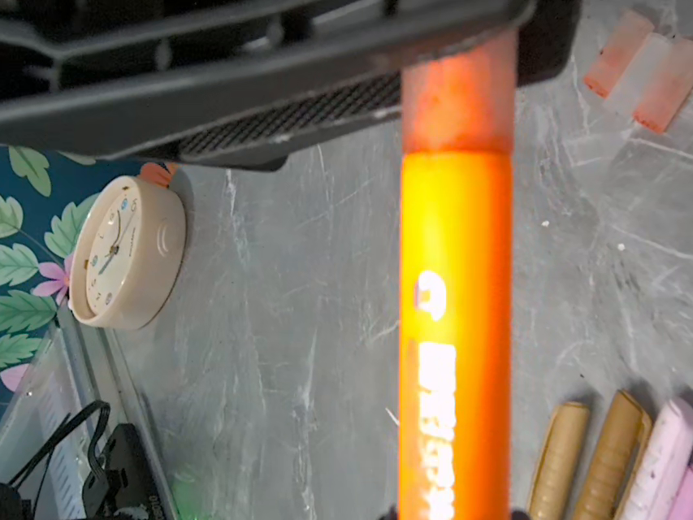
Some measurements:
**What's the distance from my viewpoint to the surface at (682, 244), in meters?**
That's 0.20 m.

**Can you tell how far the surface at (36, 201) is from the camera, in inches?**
Its depth is about 24 in.

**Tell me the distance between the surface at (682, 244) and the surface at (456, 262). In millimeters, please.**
That's roughly 186 mm.

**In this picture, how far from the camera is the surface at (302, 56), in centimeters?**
Depth: 7 cm.

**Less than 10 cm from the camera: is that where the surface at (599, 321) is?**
no

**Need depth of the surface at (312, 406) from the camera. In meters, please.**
Its depth is about 0.34 m.

